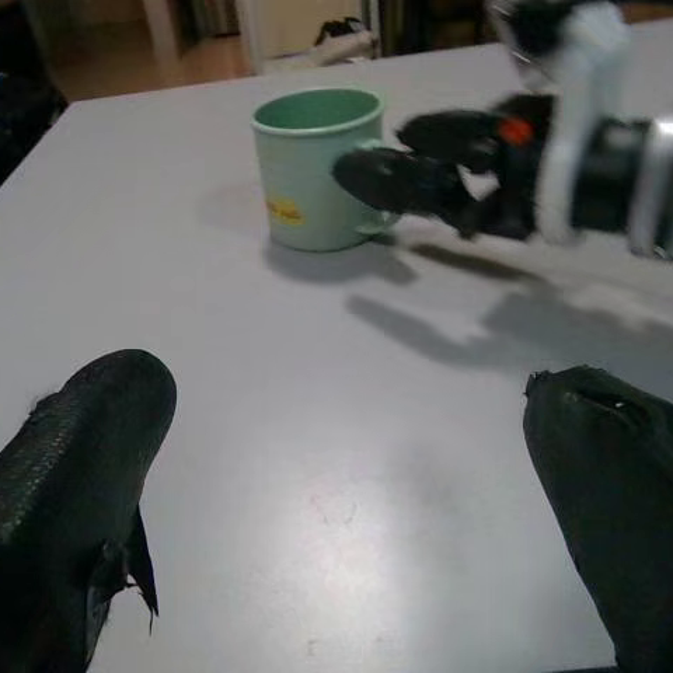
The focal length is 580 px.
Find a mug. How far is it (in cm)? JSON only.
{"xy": [314, 168], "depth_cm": 32.6}
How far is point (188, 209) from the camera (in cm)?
43.5
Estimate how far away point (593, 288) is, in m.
0.306
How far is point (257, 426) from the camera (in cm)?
26.2
